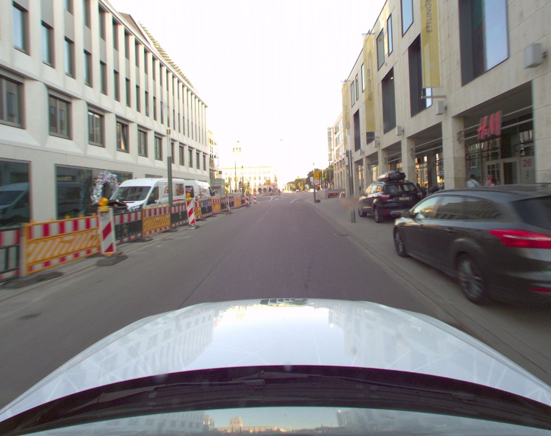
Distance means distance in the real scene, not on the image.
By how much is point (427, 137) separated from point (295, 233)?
1172 cm

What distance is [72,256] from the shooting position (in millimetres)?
6786

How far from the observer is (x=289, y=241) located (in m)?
9.12

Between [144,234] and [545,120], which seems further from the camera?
[144,234]

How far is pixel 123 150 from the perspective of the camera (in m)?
19.5

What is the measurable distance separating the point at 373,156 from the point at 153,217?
20965 millimetres

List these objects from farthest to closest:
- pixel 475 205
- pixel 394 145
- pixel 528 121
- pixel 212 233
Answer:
pixel 394 145 > pixel 212 233 > pixel 528 121 > pixel 475 205

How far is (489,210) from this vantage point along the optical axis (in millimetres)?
3594

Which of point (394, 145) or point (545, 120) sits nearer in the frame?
point (545, 120)

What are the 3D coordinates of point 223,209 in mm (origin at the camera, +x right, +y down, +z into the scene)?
(-3766, -667, 21100)

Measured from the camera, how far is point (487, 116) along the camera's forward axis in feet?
39.4

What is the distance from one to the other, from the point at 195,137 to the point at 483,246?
32918mm

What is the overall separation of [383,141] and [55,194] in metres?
20.3

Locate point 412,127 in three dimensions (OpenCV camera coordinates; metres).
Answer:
(7.77, -5.08, 15.98)

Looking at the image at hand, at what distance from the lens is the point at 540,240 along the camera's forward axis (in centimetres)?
308

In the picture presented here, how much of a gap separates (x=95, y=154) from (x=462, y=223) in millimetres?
18018

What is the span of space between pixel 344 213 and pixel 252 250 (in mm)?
11522

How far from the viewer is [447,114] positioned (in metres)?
12.3

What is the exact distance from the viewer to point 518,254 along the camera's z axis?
10.3ft

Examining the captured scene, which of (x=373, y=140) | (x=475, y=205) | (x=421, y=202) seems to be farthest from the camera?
(x=373, y=140)

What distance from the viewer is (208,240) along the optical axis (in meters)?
9.76

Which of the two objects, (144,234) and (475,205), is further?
(144,234)

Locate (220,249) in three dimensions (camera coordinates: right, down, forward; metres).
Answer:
(-1.49, 0.80, 8.04)
